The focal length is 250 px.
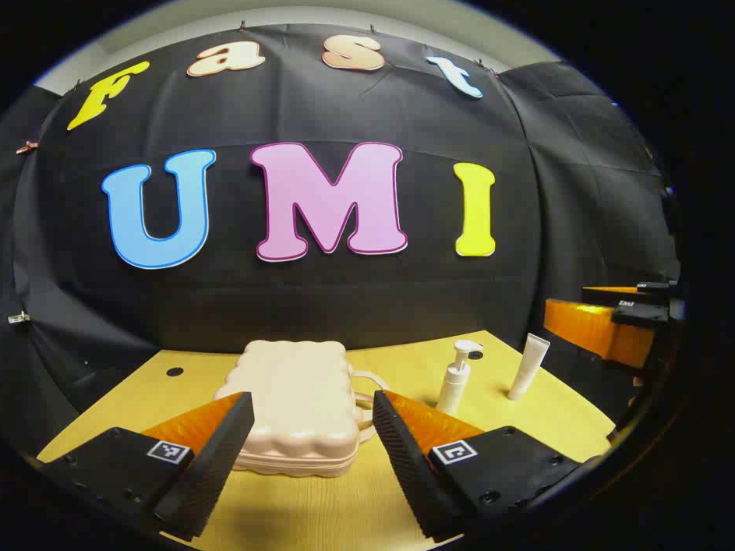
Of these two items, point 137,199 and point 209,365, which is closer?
point 137,199

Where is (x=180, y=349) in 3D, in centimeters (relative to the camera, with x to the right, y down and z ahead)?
(-55.1, 25.7, 57.5)

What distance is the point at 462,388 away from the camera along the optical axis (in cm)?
39.8

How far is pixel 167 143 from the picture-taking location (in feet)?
1.352

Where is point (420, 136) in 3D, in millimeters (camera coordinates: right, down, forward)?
(172, -444, 609)

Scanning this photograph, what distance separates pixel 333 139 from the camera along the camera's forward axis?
21.44 inches

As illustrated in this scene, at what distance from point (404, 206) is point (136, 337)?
0.908 meters

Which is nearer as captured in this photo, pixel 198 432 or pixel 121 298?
pixel 198 432

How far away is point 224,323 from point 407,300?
49.6 cm

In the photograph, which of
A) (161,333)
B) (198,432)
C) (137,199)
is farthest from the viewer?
(161,333)

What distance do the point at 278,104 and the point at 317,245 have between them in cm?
45.1

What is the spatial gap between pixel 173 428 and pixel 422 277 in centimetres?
65.4

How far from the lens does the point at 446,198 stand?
2.141 feet

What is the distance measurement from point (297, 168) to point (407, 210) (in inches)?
11.62

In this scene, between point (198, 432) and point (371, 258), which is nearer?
point (198, 432)

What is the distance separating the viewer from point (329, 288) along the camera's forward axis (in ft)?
2.017

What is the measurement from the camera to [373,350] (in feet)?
2.338

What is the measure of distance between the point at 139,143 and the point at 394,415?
838 millimetres

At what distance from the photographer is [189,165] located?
17.59 inches

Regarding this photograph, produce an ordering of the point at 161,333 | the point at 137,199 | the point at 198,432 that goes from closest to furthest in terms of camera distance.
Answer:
the point at 198,432
the point at 137,199
the point at 161,333

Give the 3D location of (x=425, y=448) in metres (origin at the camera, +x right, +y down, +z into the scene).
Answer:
(0.028, 0.078, 0.077)

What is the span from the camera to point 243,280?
1.814ft

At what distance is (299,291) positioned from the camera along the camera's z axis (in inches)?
23.55
